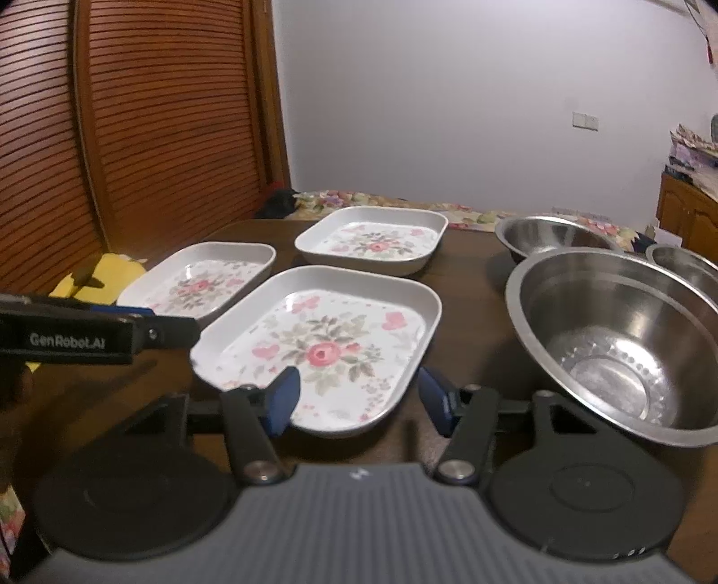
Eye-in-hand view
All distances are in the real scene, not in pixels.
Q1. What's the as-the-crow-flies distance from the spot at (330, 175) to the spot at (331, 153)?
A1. Around 6.5 in.

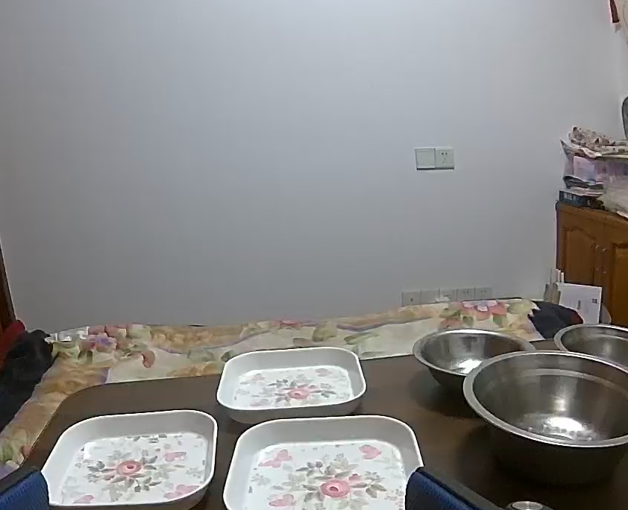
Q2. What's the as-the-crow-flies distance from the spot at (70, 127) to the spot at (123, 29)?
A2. Around 19.2 in.

